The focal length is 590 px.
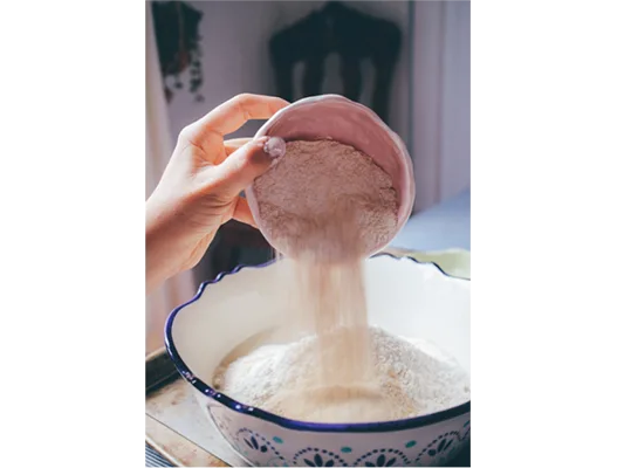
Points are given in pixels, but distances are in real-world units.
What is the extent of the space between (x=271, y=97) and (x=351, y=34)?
8cm

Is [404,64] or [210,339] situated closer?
[404,64]

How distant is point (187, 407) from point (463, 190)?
10.6 inches

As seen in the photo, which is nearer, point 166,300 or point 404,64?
point 404,64

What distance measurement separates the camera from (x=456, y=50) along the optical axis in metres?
0.41

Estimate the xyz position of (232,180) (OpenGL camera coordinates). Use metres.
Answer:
(-0.06, 0.04, -0.42)

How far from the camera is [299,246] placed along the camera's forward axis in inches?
18.4

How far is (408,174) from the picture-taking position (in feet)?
1.44

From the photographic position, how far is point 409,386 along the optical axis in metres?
0.43

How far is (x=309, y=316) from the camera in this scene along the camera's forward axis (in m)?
0.49

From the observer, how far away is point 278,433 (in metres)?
0.34

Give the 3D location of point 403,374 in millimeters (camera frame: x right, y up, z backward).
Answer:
(68, -105, -442)

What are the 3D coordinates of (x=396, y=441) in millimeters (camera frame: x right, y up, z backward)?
(48, -117, -336)

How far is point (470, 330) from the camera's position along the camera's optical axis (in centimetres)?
52

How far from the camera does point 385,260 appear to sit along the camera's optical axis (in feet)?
1.95

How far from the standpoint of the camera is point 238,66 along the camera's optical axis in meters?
0.45

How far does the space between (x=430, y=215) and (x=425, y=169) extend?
28 cm

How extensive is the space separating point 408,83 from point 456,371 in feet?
0.77

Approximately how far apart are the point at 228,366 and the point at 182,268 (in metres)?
0.10

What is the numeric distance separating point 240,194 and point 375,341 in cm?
16
